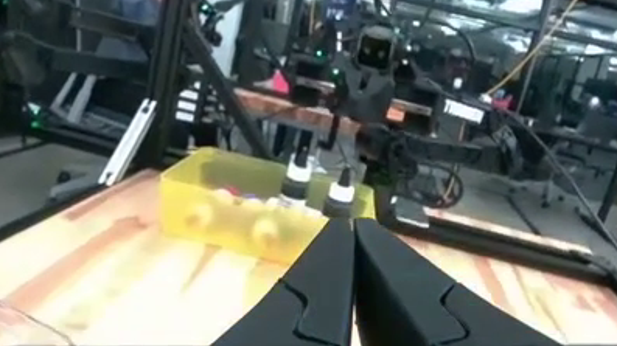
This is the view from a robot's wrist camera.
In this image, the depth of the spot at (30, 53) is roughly 31.5 inches.
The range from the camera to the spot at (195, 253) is 22.1 inches.
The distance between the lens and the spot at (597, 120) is 164.3 inches.
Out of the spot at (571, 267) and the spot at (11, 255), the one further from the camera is the spot at (571, 267).
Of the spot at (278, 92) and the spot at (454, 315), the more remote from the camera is the spot at (278, 92).
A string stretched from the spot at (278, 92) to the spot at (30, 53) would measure 47.0 inches.
